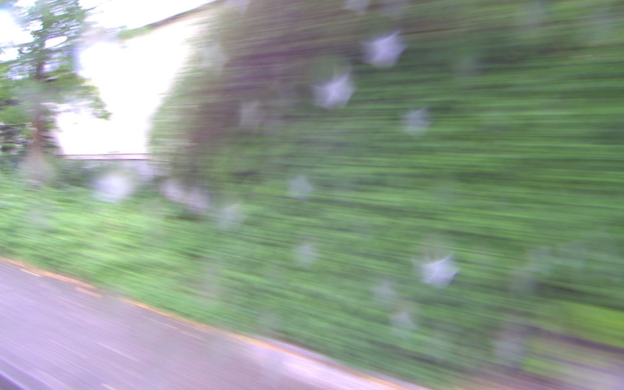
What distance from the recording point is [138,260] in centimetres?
587

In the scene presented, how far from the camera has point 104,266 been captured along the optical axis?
19.4 ft

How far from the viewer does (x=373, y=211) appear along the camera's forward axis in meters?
3.74

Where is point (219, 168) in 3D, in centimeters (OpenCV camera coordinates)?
(-127, -34, 609)

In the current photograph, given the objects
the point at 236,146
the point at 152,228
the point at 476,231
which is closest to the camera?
the point at 476,231

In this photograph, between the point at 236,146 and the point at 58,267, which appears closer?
the point at 236,146

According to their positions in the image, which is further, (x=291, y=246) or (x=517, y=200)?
(x=291, y=246)

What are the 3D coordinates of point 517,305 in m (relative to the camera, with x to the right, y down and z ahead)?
(1.51, 0.78, 3.10)

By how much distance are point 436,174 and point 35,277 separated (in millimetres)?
6094

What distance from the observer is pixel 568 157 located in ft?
9.54

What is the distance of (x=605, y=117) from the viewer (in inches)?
112

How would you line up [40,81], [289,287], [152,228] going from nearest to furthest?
1. [289,287]
2. [152,228]
3. [40,81]

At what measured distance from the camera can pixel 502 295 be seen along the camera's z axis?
3.23 meters

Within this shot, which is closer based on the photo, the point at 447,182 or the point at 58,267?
the point at 447,182

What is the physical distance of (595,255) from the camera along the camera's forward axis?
9.63ft

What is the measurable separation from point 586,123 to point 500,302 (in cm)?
136

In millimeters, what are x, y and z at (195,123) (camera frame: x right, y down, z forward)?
(-1334, -788, 5090)

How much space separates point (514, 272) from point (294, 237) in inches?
79.9

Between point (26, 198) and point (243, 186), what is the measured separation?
6674 mm

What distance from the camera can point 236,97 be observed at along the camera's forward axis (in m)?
4.82

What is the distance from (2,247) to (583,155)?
28.0ft

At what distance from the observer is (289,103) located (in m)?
4.32

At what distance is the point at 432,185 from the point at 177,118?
340cm
